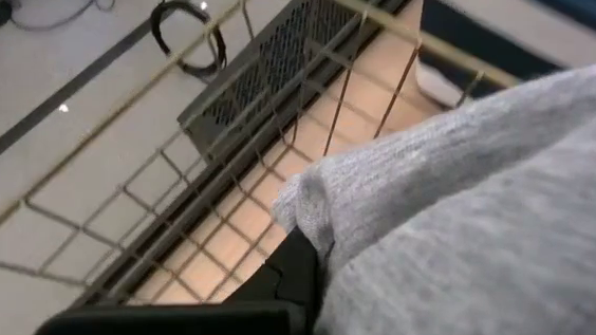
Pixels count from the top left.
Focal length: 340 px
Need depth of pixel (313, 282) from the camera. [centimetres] Estimated at 6.9 centimetres.
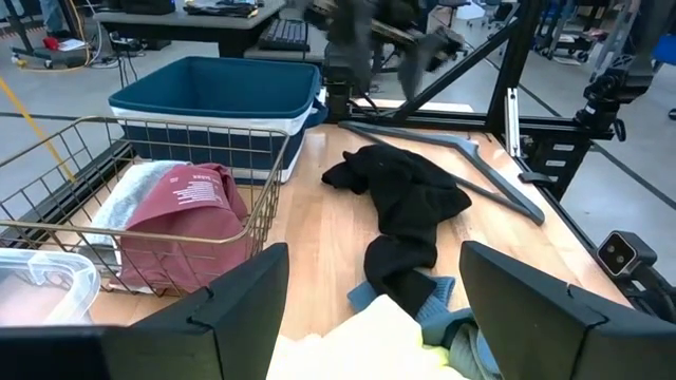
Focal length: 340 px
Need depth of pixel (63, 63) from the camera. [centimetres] Estimated at 359.0 centimetres.
